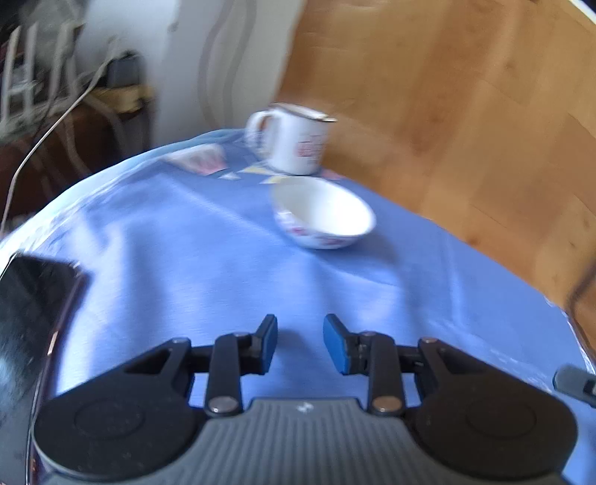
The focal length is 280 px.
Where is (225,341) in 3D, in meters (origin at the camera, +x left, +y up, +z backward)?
(0.028, -0.030, -0.092)

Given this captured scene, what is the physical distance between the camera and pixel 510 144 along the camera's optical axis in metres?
0.345

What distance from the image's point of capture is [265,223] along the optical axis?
248 millimetres

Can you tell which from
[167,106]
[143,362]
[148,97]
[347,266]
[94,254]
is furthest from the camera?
[167,106]

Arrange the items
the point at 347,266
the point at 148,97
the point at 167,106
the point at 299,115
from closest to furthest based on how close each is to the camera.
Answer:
the point at 347,266 → the point at 299,115 → the point at 148,97 → the point at 167,106

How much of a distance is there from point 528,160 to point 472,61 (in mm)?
191

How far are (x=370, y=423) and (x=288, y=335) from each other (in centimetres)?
12.0

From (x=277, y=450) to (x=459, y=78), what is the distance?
49.8cm

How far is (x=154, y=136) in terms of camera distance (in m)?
0.417

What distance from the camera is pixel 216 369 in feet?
0.239

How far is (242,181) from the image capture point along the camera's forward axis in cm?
29.6

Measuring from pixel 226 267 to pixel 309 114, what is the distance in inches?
11.38

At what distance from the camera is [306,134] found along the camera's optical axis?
1.094 feet

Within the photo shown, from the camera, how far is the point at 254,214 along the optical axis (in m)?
0.254

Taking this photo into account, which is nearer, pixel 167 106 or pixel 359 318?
pixel 359 318

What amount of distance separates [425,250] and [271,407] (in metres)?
0.302

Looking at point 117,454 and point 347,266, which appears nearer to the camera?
point 117,454

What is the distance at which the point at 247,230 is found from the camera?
234 mm

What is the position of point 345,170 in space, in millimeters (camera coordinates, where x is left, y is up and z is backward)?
(-67, 140, -439)

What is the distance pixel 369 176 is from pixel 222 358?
416 millimetres

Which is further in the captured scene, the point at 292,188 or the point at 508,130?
the point at 508,130

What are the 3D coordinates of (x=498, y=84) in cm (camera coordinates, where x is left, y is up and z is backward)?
(-31.3, 27.7, -30.1)

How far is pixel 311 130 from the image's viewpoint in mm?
332
